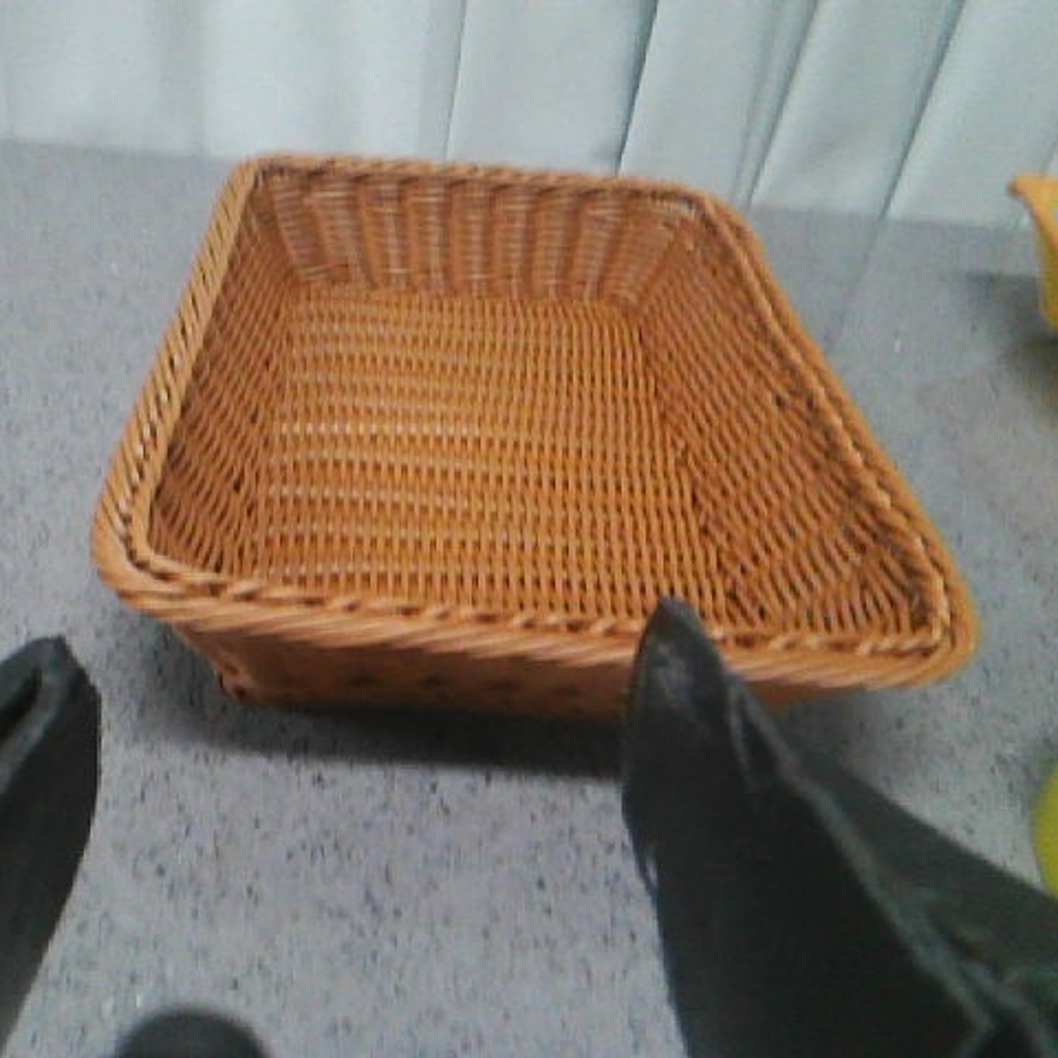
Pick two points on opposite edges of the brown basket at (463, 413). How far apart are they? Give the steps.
Real size: about 24.1 cm
Edges: (128, 424), (877, 451)
Size in pixels = sqrt((877 - 128)^2 + (451 - 424)^2) = 749 px
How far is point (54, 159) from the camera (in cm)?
68.2
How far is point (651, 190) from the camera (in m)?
0.536
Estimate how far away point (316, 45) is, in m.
0.678
